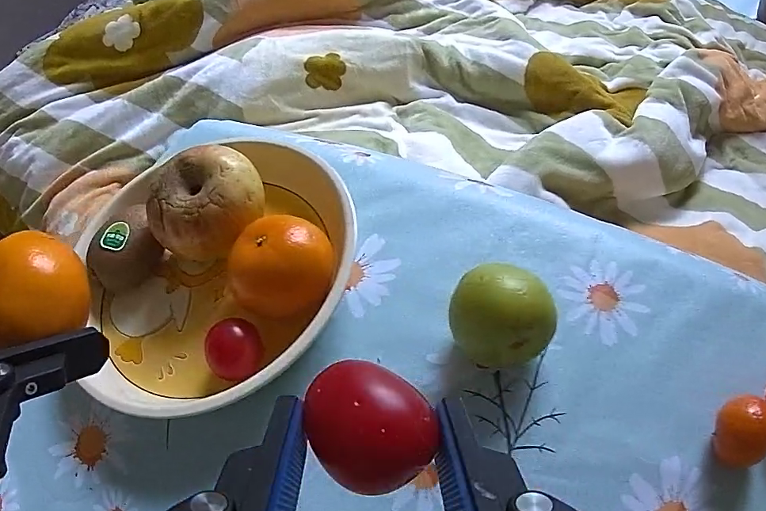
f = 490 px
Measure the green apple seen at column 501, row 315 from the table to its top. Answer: about 1.9 inches
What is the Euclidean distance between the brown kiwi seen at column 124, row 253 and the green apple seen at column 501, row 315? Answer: about 8.9 inches
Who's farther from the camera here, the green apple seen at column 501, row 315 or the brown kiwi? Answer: the brown kiwi
